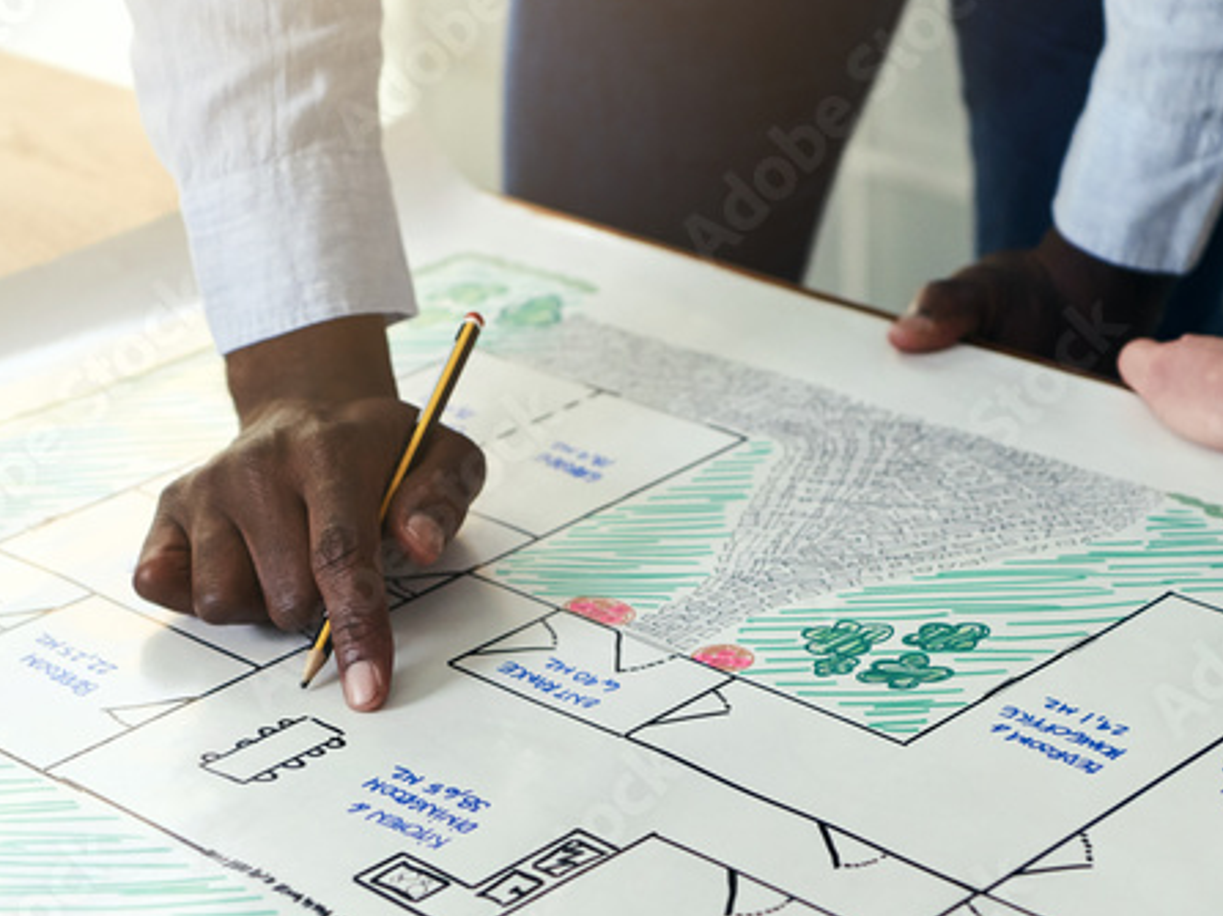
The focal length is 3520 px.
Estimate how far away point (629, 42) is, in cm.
164.0
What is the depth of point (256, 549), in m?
1.200
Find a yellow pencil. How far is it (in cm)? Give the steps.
Position in the image: (407, 462)
Opposite edges: (305, 687), (475, 316)
Apparent size = sqrt((475 - 305)**2 + (687 - 316)**2) = 408 px
True size ~ 14.2 cm
Depth = focal length * true size / apparent size = 3520 * 14.2 / 408 = 122.5 cm
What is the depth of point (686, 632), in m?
1.188
